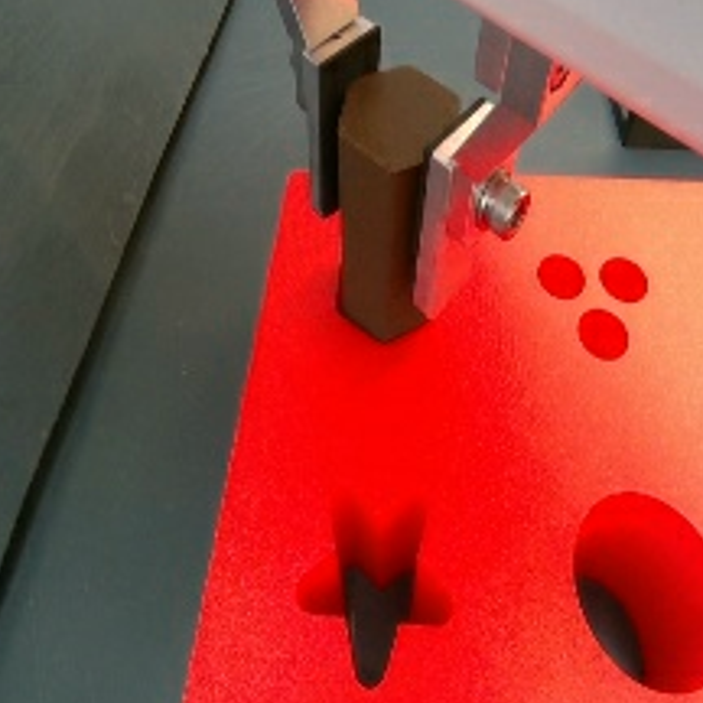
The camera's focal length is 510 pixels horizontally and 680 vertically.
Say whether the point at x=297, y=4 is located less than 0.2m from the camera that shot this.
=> yes
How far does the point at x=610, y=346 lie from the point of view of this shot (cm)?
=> 16.3cm
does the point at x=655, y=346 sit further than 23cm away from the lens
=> no
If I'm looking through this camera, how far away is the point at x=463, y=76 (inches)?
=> 12.1in
